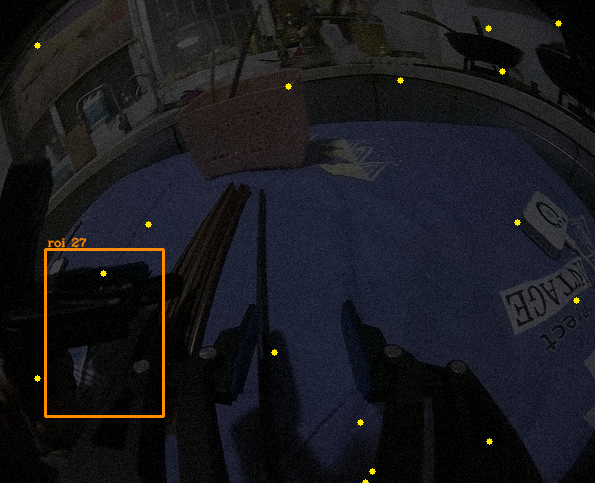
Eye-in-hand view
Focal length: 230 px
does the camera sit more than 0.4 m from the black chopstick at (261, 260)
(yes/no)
no

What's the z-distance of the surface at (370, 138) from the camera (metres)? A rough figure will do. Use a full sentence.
Measured from the camera, the surface at (370, 138) is 0.31 m away.

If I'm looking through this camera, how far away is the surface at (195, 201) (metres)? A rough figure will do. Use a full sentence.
In camera coordinates, the surface at (195, 201) has a depth of 0.26 m.

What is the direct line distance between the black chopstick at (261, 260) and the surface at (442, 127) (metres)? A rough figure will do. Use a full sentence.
The surface at (442, 127) lies at a distance from the black chopstick at (261, 260) of about 0.41 m.

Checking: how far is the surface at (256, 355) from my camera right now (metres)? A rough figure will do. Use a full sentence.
From the lens, the surface at (256, 355) is about 0.13 m away.

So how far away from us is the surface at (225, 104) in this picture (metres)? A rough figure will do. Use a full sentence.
The surface at (225, 104) is at a depth of 0.21 m.

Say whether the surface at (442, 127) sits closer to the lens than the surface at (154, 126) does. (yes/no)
yes

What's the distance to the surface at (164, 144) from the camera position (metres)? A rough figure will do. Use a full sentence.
From the viewpoint of this photo, the surface at (164, 144) is 0.59 m away.

